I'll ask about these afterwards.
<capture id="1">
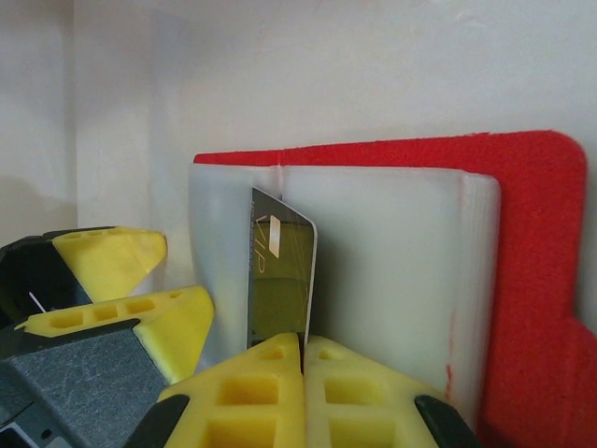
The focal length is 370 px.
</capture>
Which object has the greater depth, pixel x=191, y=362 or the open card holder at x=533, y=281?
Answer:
pixel x=191, y=362
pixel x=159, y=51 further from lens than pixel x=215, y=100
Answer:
Yes
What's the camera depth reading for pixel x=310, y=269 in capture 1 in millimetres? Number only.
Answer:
93
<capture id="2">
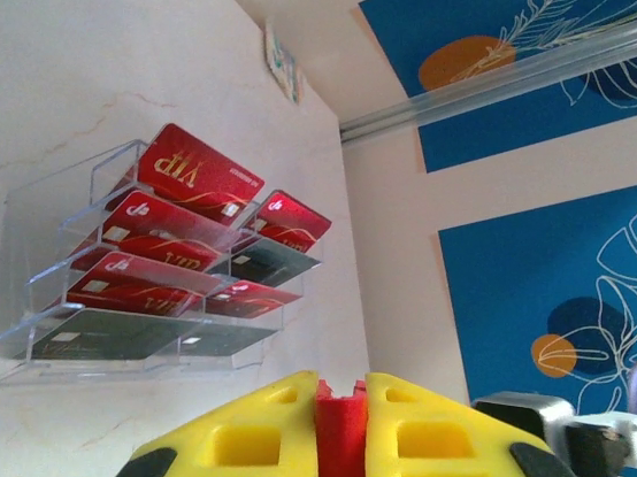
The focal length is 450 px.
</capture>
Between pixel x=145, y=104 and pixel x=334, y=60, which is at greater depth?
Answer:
pixel x=334, y=60
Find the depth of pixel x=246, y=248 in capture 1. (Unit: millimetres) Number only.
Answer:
137
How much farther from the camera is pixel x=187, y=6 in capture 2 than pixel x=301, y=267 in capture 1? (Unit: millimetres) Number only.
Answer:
365
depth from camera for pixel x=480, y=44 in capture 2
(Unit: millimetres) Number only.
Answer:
704
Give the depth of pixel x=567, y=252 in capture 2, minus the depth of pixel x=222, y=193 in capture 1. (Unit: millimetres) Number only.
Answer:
527
